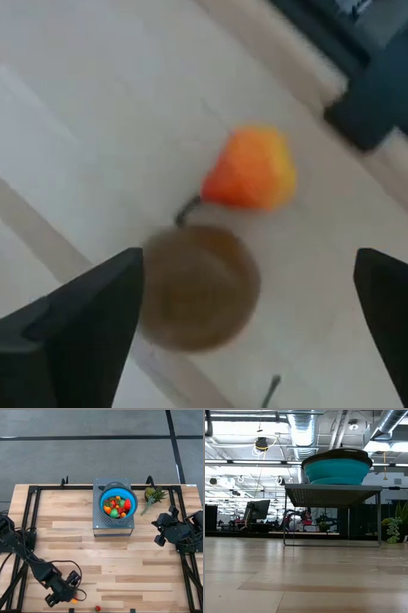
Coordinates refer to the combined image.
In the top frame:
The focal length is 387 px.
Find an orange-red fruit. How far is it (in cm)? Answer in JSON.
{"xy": [249, 170], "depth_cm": 12.8}
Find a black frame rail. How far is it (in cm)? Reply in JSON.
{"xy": [397, 81], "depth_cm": 15.0}
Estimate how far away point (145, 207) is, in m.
0.15
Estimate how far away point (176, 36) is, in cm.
15.8
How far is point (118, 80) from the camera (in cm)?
15.6
